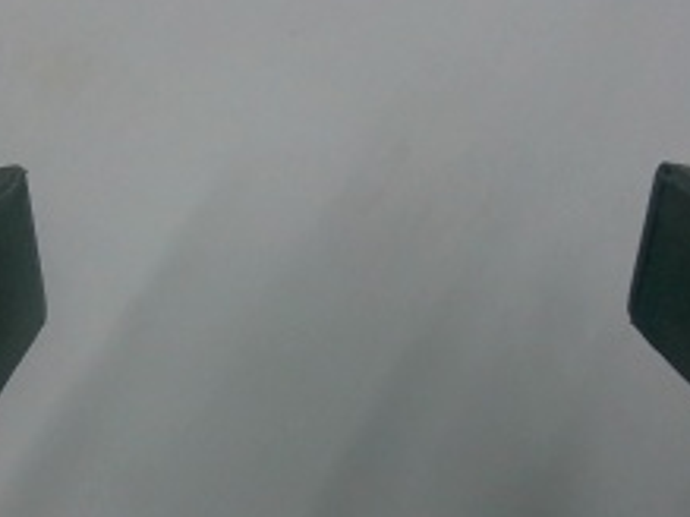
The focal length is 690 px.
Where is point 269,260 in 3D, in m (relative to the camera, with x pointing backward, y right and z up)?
(-0.165, -0.019, 0.000)

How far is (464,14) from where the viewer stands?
18.6 centimetres

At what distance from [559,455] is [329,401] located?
4.6cm

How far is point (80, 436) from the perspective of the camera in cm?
15.5

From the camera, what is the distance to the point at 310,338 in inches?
6.06

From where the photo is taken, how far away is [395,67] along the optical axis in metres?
0.183

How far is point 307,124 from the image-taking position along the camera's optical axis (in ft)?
0.593

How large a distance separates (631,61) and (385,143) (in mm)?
62

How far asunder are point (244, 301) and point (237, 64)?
7.6 centimetres

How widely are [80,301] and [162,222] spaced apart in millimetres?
29

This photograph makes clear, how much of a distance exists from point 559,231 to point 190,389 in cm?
8.9

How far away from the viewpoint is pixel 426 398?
14.3 cm

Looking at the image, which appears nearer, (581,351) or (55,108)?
(581,351)

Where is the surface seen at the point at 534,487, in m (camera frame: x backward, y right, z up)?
(-0.132, 0.034, -0.042)

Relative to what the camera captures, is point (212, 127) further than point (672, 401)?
Yes

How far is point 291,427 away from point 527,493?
0.157 feet

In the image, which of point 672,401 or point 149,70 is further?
point 149,70

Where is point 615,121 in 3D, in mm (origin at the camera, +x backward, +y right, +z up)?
(-162, 63, 32)

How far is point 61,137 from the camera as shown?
0.200 metres

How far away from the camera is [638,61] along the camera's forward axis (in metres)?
0.168

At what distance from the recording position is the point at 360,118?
178mm
